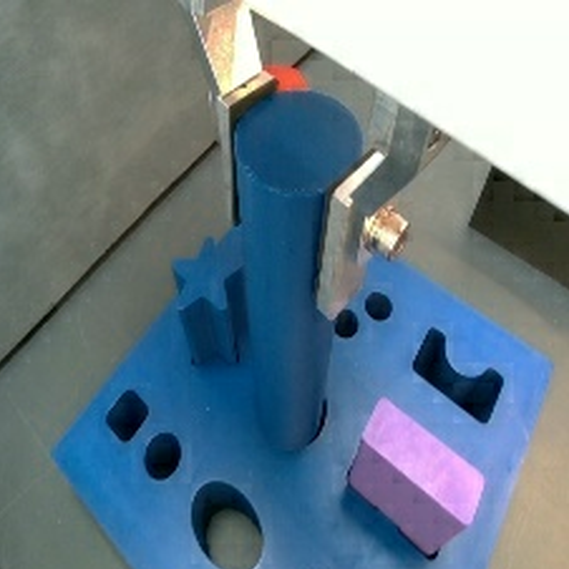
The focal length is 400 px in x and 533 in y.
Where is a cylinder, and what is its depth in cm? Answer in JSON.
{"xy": [290, 149], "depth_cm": 12.5}
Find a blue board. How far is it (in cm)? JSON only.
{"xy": [313, 527], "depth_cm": 21.7}
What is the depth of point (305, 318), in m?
0.155
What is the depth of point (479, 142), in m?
0.068
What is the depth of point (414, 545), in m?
0.211
